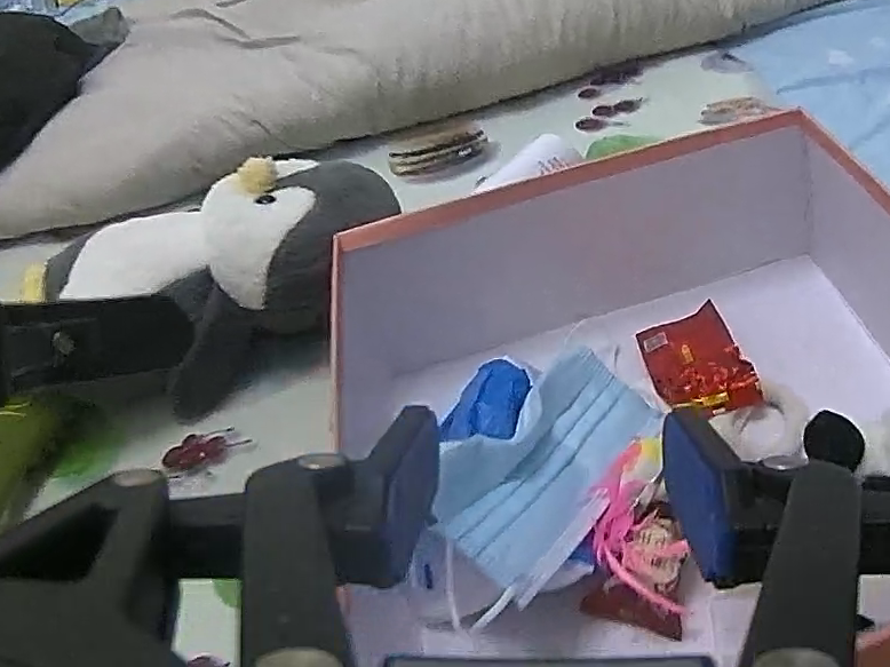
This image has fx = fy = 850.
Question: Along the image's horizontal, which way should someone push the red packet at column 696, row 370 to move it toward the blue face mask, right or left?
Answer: left

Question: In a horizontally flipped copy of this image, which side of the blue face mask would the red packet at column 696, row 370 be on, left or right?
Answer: left

